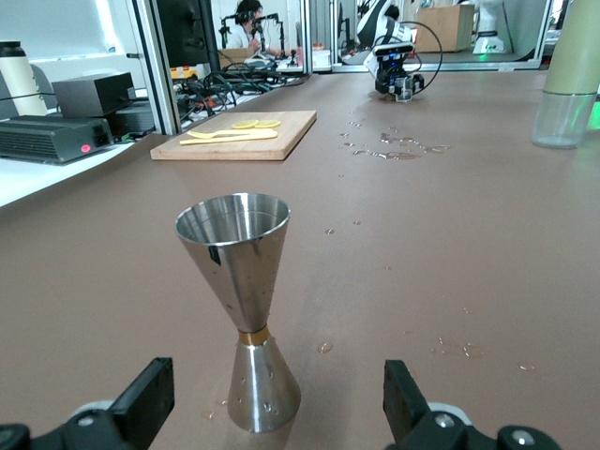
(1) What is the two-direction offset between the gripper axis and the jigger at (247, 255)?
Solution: That's 1.1cm left and 5.5cm up.
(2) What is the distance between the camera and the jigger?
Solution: It's roughly 13.6cm from the lens.
